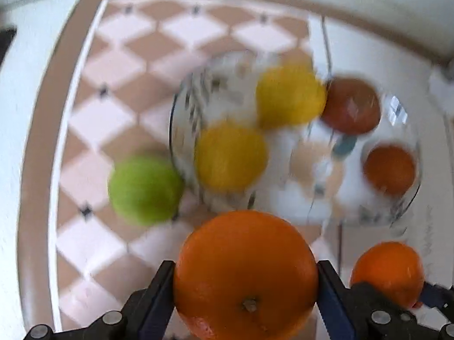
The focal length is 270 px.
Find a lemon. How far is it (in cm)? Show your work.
Location: (231, 155)
Opposite edges: (195, 147), (264, 169)
Size in the image = √((264 - 195)² + (169 - 147)²) = 72 px
Physical size ≈ 5.5 cm
Depth = focal length · physical size / size in the image = 270 · 5.5 / 72 = 20.6 cm
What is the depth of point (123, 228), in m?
0.220
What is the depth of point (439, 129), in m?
0.323
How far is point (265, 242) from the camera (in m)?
0.095
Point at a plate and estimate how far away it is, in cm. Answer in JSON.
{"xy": [313, 180], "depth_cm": 25.5}
